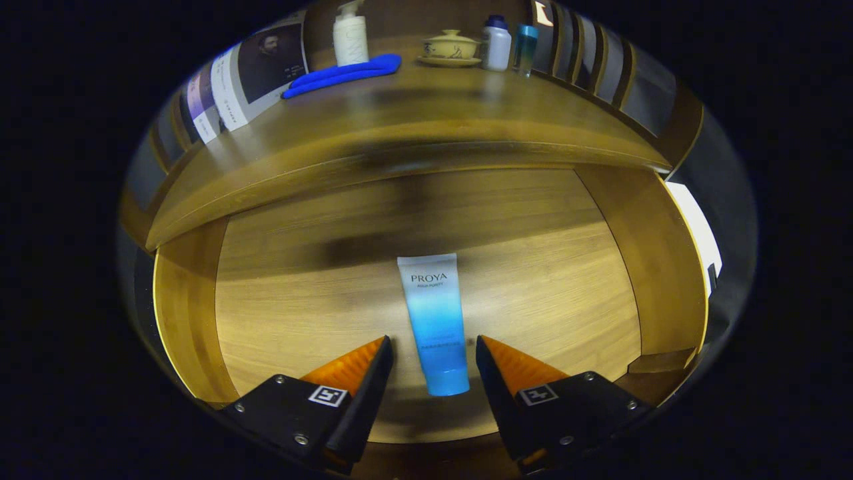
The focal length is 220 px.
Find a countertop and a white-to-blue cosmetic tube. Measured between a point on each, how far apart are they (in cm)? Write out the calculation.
Countertop: at (427, 127), depth ≈ 9.6 cm
White-to-blue cosmetic tube: at (435, 320), depth ≈ 14.8 cm
Gap across the image ≈ 13.1 cm
Depth gap = 14.8 − 9.6 = 5.2 cm
Total distance = √(gap across the image² + depth gap²) = √(13.1² + 5.2²) = 14.1 cm
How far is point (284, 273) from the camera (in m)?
0.177
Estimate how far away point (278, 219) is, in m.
0.202
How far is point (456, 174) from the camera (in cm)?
23.2
